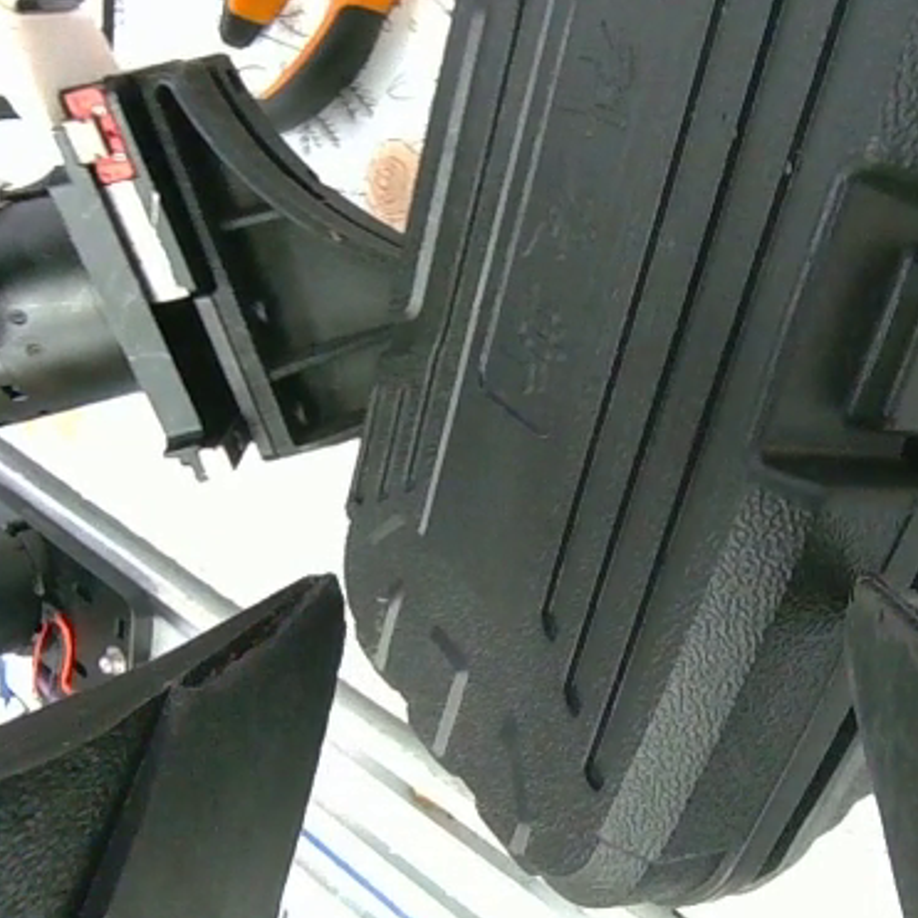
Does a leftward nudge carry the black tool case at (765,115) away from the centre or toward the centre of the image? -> toward the centre
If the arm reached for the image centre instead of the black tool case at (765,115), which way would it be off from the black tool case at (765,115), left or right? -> left
